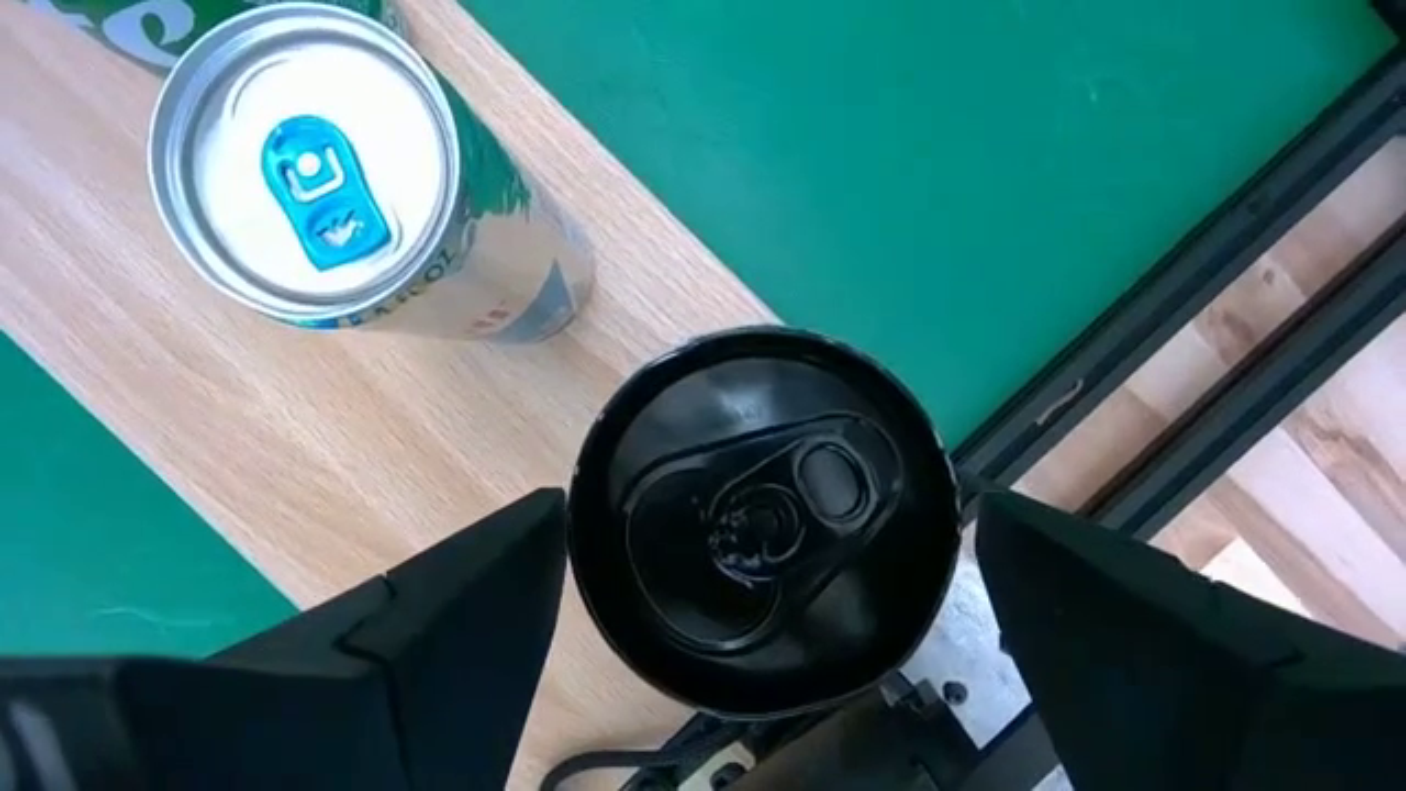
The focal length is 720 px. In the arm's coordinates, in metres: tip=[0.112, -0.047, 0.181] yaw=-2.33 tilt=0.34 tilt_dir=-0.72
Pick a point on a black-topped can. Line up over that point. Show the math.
Black-topped can: pixel (765, 517)
Where the gripper would land: (781, 521)
Offset right in the image ≈ -0.003 m
Offset up in the image ≈ 0.001 m
Image right, in the arm's axes = (cos(yaw), sin(yaw)) = (cos(-2.33), sin(-2.33)) = (-0.688, -0.725)
Image up, in the arm's axes = (-sin(yaw), cos(yaw)) = (0.725, -0.688)
Move = offset right × image right + offset up × image up = -0.003 × (-0.688, -0.725) + 0.001 × (0.725, -0.688) = (0.003, 0.001) m
Target = tip + move = (0.112, -0.047) + (0.003, 0.001) = (0.115, -0.046) m
Length of the move = √(0.003² + 0.001²) = 0.003 m
Lined up before the move (within 0.02 m)? 0.003 < 0.02, so yes
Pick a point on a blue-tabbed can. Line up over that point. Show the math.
Blue-tabbed can: pixel (308, 163)
Where the gripper would land: (781, 521)
Offset right in the image ≈ -0.080 m
Offset up in the image ≈ 0.058 m
Image right, in the arm's axes = (cos(yaw), sin(yaw)) = (cos(-2.33), sin(-2.33)) = (-0.688, -0.725)
Image up, in the arm's axes = (-sin(yaw), cos(yaw)) = (0.725, -0.688)
Move = offset right × image right + offset up × image up = -0.080 × (-0.688, -0.725) + 0.058 × (0.725, -0.688) = (0.097, 0.018) m
Target = tip + move = (0.112, -0.047) + (0.097, 0.018) = (0.209, -0.029) m
Length of the move = √(0.097² + 0.018²) = 0.099 m
Lined up before the move (within 0.02 m)? 0.099 ≥ 0.02, so no
